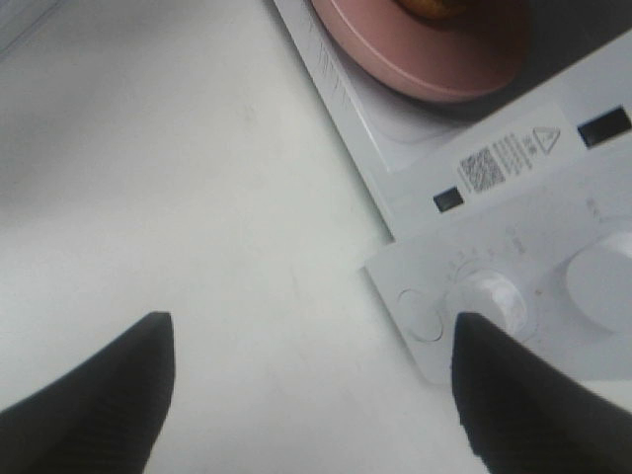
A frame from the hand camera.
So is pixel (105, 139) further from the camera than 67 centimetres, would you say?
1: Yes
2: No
2: No
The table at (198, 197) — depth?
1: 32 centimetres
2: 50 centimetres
1: 32 centimetres
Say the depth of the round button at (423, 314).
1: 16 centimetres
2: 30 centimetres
2: 30 centimetres
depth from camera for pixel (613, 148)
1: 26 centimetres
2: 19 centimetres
2: 19 centimetres
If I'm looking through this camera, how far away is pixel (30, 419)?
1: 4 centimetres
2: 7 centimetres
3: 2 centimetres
2: 7 centimetres
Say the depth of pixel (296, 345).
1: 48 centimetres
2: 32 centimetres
2: 32 centimetres
